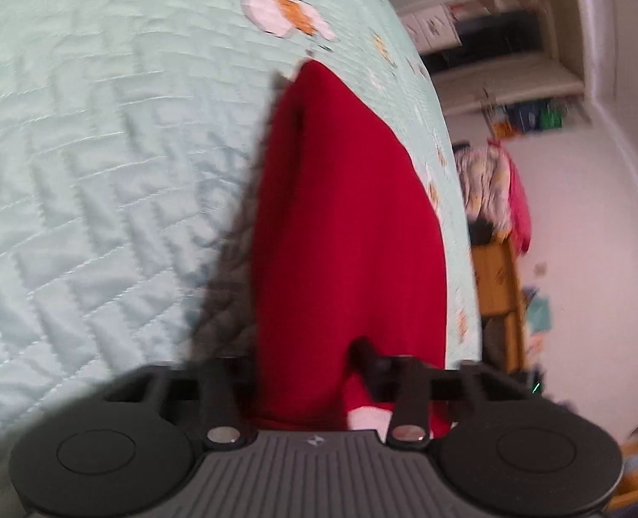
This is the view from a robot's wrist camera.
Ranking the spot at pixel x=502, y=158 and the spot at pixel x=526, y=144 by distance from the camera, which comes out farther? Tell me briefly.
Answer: The spot at pixel x=526, y=144 is the more distant one.
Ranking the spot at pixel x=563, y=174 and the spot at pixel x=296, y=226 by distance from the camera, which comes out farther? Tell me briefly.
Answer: The spot at pixel x=563, y=174 is the more distant one.
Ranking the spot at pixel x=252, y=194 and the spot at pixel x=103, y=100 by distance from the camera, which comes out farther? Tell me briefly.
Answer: The spot at pixel x=252, y=194 is the more distant one.
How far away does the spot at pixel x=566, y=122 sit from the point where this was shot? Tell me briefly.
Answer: Roughly 2.04 meters from the viewpoint.
